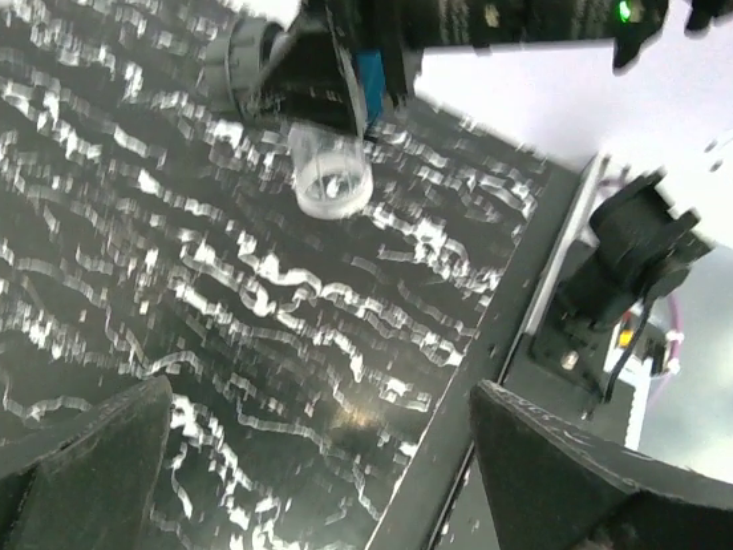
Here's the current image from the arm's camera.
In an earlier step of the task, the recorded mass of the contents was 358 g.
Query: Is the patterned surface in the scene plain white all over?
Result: No, the surface is dark with light, irregular streaks.
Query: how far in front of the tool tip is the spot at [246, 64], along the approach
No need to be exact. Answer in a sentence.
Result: The gripper's remaining advance to be level with the spot at [246, 64] is 22 cm.
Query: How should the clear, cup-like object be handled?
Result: It should be gripped gently and kept steady to avoid crushing or dropping it.
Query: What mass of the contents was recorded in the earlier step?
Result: 358 g
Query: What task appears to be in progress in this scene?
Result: A black robotic arm appears to be handling a clear, cup-like container at a dark patterned surface.
